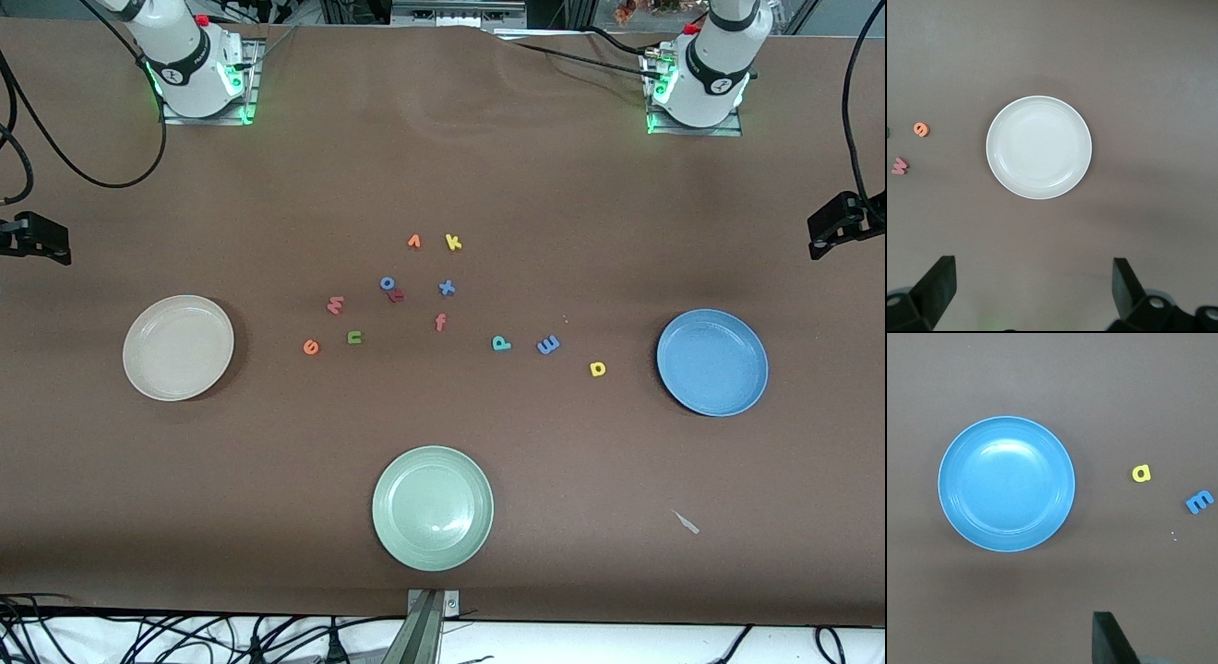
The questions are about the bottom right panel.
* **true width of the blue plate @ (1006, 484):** 19.9 centimeters.
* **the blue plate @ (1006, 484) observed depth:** 56.9 centimeters.
